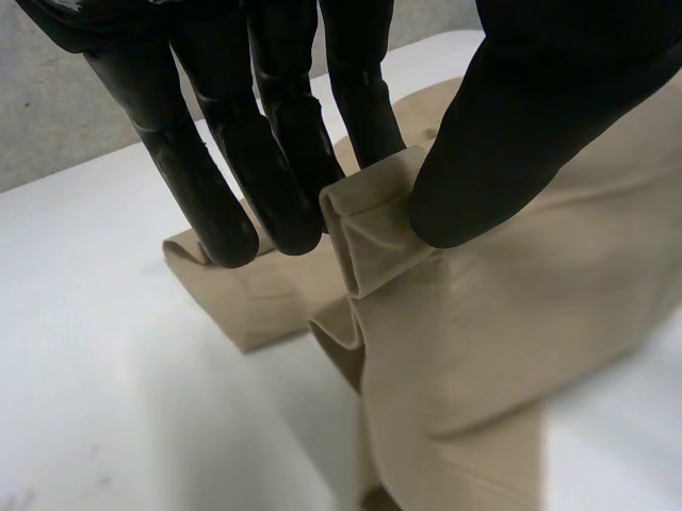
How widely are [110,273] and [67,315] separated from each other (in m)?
0.055

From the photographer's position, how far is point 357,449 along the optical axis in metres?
0.206

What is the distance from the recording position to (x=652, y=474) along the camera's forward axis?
0.609 ft

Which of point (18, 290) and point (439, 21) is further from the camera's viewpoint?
point (439, 21)

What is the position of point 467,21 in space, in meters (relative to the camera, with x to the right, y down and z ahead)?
(0.303, -0.575, 1.004)

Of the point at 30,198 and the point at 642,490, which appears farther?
the point at 30,198

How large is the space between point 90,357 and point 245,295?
0.373 ft

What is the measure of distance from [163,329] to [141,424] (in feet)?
0.256

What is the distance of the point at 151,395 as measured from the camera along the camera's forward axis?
25.3 cm

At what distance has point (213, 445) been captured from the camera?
0.719ft

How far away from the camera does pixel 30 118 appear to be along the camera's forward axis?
59.8 cm

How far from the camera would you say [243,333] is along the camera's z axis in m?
0.281

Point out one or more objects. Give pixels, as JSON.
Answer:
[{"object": "shorts", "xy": [491, 329]}]

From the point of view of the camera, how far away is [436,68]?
0.760m

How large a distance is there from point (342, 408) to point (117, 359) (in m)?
0.163

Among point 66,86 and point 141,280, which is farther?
point 66,86

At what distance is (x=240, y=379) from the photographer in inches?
9.92

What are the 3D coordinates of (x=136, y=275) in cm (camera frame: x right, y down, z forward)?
(-17.9, 1.4, 36.5)
